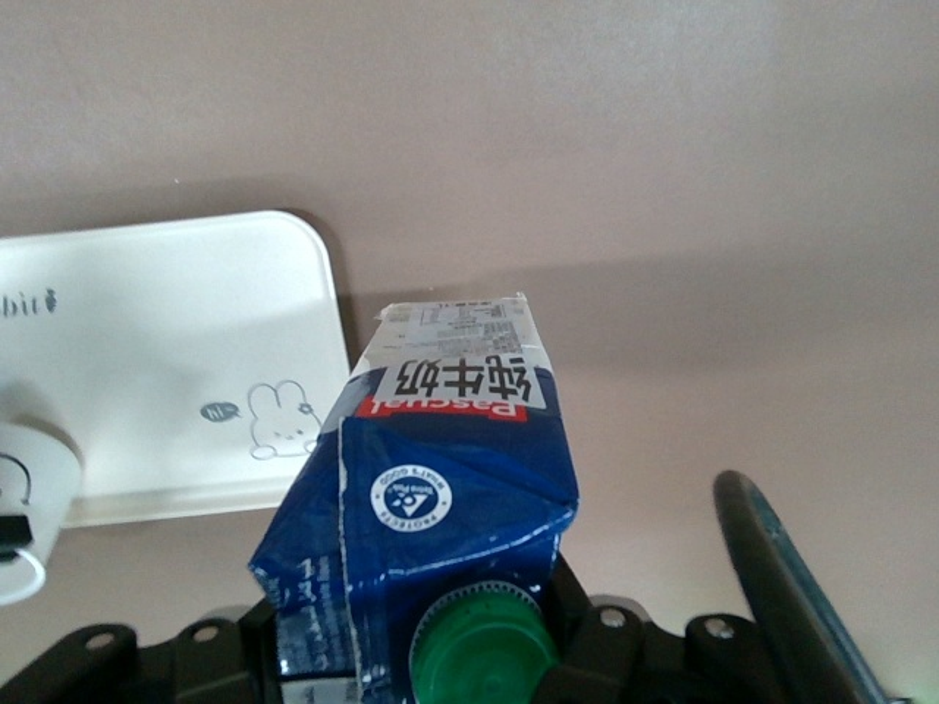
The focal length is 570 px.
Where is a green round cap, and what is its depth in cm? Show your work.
Pixel: (484, 649)
Edge pixels: (413, 646), (553, 646)
Apparent span = 553 − 413 = 140 px
Physical span ≈ 2.8 cm
Depth = focal length × physical span / apparent span = 570 × 2.8 / 140 = 11.4 cm
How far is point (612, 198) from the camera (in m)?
0.372
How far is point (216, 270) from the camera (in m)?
0.373
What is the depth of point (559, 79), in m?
0.344
